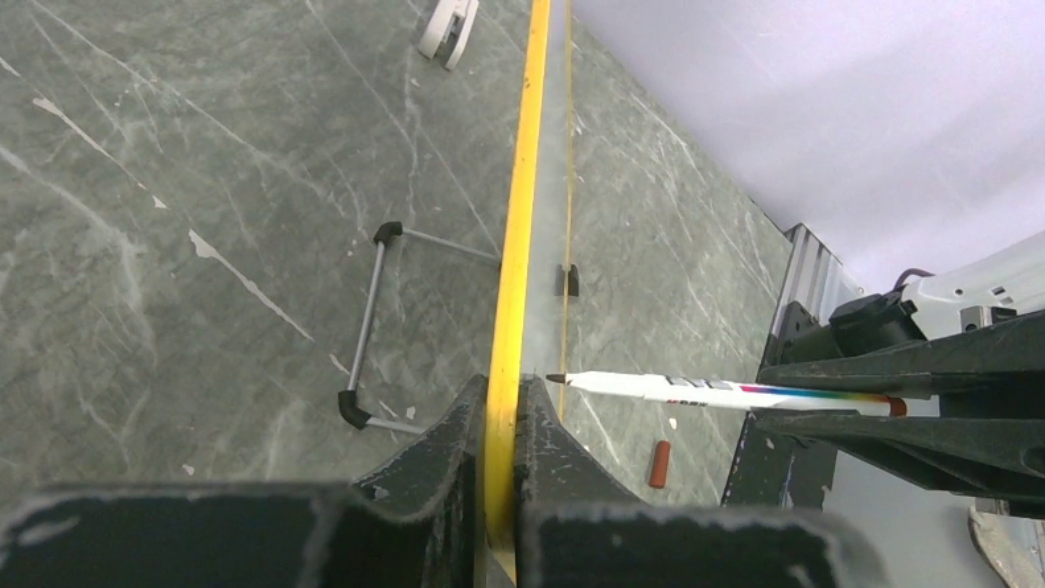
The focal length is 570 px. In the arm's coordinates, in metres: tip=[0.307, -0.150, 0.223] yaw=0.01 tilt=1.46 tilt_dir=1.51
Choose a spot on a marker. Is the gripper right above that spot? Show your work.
Marker: at (706, 393)
Going straight down, the gripper lands at: (312, 534)
Error right in the picture ~ 0.086 m
Error up in the picture ~ 0.023 m
Picture right, in the arm's axes = (cos(yaw), sin(yaw)) = (cos(0.01), sin(0.01)) = (1.000, 0.010)
Picture up, in the arm's axes = (-sin(yaw), cos(yaw)) = (-0.010, 1.000)
Move = error right * picture right + error up * picture up = 0.086 * (1.000, 0.010) + 0.023 * (-0.010, 1.000) = (0.086, 0.024) m
Target = tip + move = (0.307, -0.150) + (0.086, 0.024) = (0.393, -0.126) m
Length of the move = sqrt(0.086**2 + 0.024**2) = 0.089 m
Lined up (within 0.02 m)? 0.089 >= 0.02, so no
